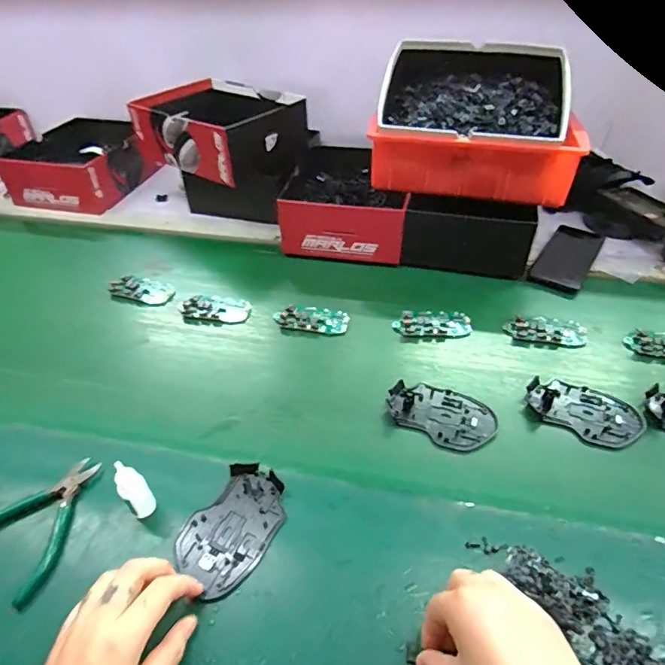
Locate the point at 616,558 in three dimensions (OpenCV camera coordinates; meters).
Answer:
(0.239, 0.191, 0.398)

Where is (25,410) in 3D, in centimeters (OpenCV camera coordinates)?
(-34.1, 8.6, 52.4)

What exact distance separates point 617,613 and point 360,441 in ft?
0.835

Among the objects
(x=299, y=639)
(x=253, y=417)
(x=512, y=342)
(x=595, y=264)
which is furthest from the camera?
(x=595, y=264)

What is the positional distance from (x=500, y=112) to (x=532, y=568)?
1.896 feet

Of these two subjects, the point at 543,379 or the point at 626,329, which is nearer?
the point at 543,379

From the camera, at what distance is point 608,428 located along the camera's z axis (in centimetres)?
50.0

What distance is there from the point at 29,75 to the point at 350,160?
79.9cm

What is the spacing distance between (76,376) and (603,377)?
2.054ft

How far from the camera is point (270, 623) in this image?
0.371 m

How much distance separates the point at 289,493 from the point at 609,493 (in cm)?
30.8

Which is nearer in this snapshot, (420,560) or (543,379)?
(420,560)

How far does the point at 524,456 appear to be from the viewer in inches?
18.94

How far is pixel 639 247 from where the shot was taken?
0.745m

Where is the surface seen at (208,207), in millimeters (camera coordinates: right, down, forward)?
(-222, -223, 841)

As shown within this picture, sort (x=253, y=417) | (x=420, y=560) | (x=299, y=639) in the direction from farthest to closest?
(x=253, y=417) > (x=420, y=560) > (x=299, y=639)

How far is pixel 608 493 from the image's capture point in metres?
0.454

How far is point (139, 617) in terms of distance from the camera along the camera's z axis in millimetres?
326

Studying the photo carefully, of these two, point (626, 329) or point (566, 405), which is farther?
point (626, 329)

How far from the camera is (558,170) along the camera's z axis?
62.9cm

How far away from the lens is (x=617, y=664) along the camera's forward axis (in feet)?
1.129

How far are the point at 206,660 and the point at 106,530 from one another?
0.482 feet

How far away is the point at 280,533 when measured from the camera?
420mm
